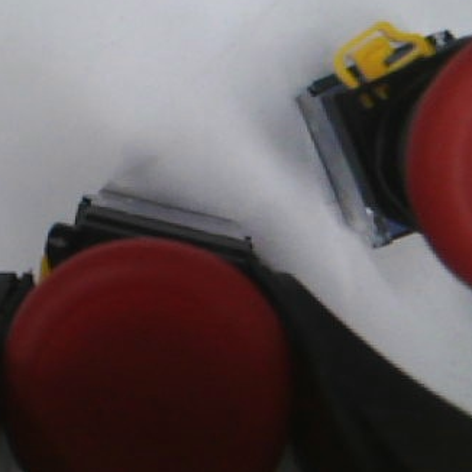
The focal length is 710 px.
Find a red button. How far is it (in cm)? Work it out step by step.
Location: (149, 355)
Opposite edges: (7, 388), (288, 388)
Span in pixels = 288 - 7 = 281 px
Physical span ≈ 3.7 cm
Depth = focal length * physical span / span in pixels = 710 * 3.7 / 281 = 9.3 cm
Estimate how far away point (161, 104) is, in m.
0.16
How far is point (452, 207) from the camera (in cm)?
8.8
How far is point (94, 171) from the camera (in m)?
0.16
